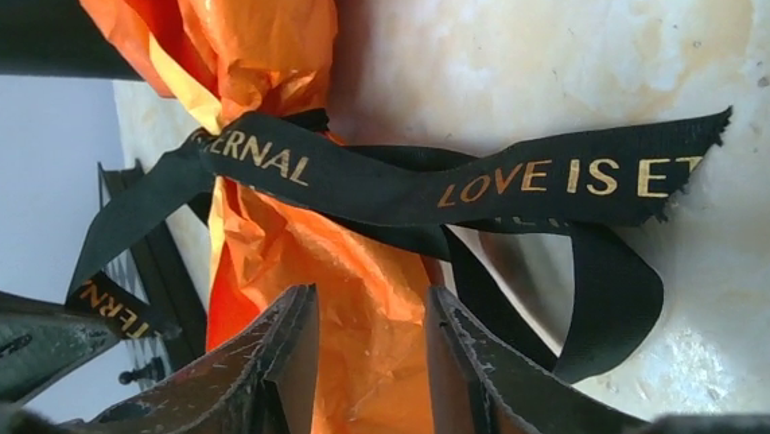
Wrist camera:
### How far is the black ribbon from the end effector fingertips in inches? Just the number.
2

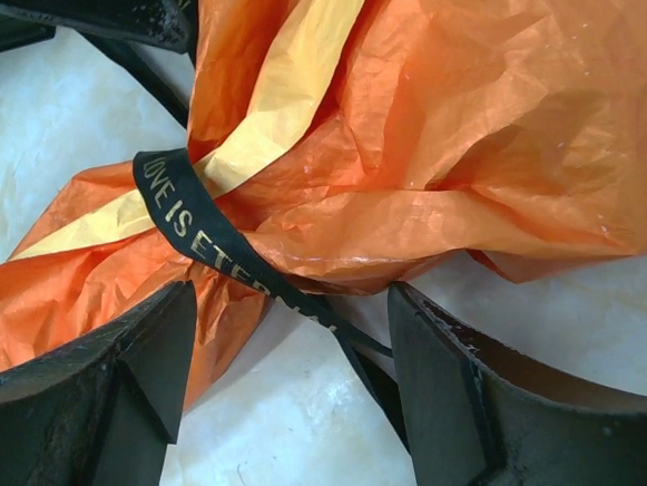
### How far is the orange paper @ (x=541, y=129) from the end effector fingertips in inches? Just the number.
3

